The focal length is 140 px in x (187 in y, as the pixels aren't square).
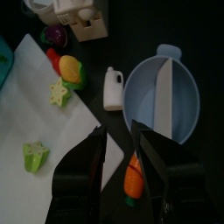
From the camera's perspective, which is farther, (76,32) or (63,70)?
(76,32)

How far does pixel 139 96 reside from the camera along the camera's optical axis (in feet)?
0.901

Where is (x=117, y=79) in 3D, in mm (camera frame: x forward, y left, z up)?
(294, -10, 51)

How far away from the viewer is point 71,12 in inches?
10.59

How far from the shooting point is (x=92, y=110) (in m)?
0.308

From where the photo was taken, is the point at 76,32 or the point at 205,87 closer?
the point at 205,87

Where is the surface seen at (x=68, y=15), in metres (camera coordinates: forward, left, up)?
(0.275, 0.089, 0.145)

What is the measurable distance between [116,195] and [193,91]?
19.7cm

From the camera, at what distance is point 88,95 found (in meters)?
0.317

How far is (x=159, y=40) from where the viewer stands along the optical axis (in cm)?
30.4

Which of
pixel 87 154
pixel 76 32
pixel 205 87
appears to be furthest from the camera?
pixel 76 32

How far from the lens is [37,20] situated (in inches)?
15.39

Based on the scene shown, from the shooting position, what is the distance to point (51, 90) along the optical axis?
0.299 metres

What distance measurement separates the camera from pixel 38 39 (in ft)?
1.230

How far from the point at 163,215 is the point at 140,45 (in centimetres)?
28.2

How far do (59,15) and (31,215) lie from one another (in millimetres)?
321

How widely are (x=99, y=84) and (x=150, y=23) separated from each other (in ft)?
0.523

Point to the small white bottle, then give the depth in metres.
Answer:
(113, 88), 0.279 metres
